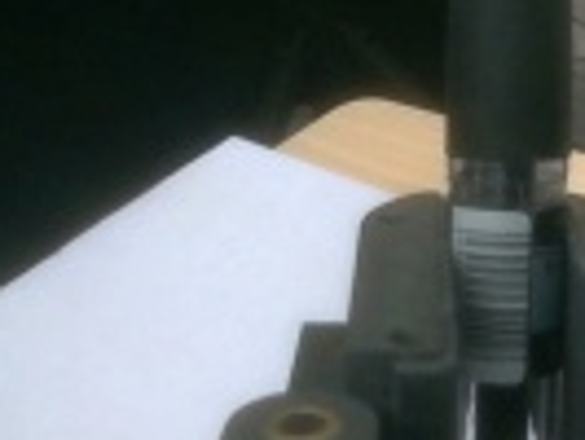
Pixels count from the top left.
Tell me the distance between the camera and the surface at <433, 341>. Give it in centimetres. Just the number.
7.6
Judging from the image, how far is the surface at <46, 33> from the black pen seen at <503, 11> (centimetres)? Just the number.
113.4
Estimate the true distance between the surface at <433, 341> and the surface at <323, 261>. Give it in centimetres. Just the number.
37.1
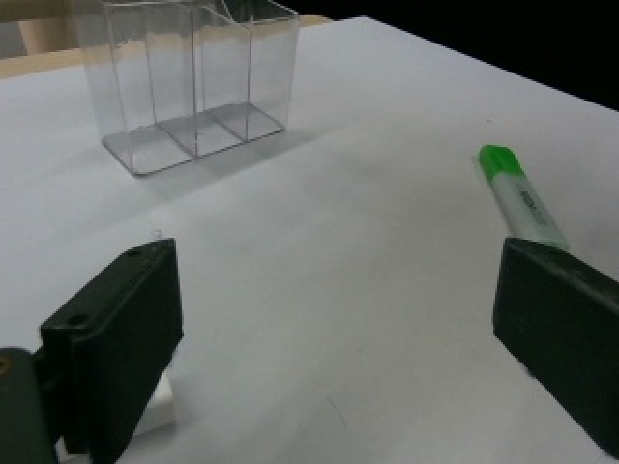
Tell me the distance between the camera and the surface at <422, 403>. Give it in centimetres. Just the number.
17.6
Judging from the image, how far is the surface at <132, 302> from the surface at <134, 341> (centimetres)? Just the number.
0.7
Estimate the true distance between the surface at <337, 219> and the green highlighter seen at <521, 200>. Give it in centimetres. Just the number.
12.4
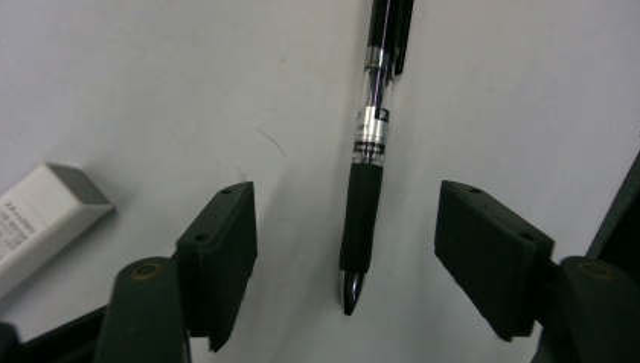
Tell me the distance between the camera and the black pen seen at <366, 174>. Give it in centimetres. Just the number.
11.8
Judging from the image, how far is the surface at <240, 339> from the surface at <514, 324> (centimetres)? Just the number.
9.2
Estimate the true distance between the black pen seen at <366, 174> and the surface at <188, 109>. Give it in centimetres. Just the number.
7.1
